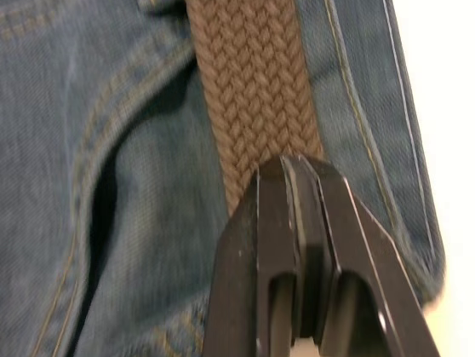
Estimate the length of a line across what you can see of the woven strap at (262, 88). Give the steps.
True size ≈ 3.1 cm
Edges: (205, 100), (308, 79)
Apparent size = √((308 − 205)² + (100 − 79)²) = 105 px
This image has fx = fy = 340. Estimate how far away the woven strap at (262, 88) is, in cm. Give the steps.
Distance from the camera = focal length × true size / apparent size = 340 × 3.1 / 105 = 10.0 cm
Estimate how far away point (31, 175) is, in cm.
11.2
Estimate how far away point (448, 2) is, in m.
0.109
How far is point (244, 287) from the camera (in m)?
0.055
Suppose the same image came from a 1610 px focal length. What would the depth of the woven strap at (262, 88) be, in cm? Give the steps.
Distance from the camera = focal length × true size / apparent size = 1610 × 3.1 / 105 = 47.5 cm
